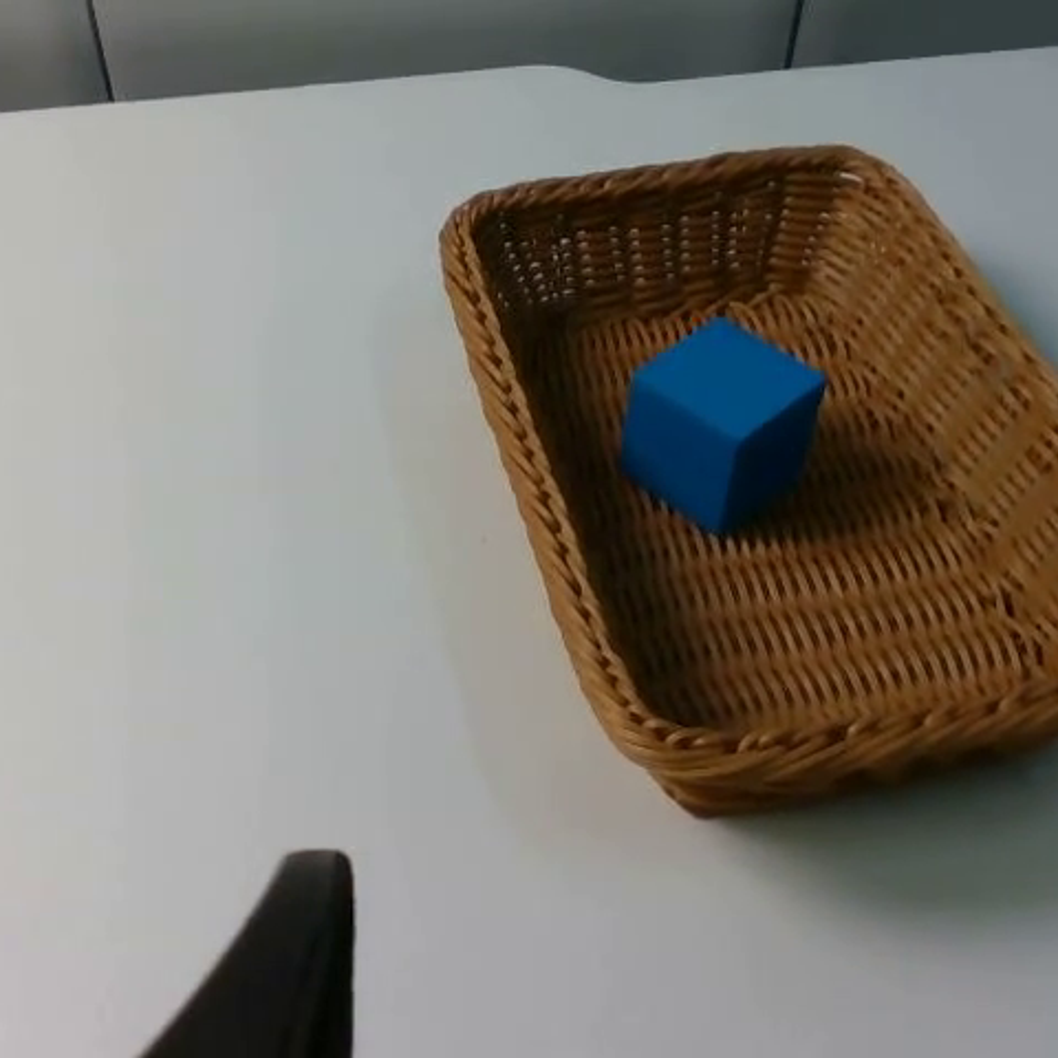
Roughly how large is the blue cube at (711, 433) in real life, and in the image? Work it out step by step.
Physical span: about 6.9 cm
Endpoints: (672, 505), (762, 343)
Span in the image = sqrt((762 - 672)^2 + (505 - 343)^2) = 185 px
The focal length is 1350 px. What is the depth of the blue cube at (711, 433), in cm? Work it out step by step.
Depth = focal length * physical span / span in the image = 1350 * 6.9 / 185 = 50.4 cm
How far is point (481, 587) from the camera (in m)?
0.52
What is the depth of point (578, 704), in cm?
48.1
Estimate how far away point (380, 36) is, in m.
0.80
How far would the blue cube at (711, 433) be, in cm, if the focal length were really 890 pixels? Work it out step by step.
Depth = focal length * physical span / span in the image = 890 * 6.9 / 185 = 33.2 cm
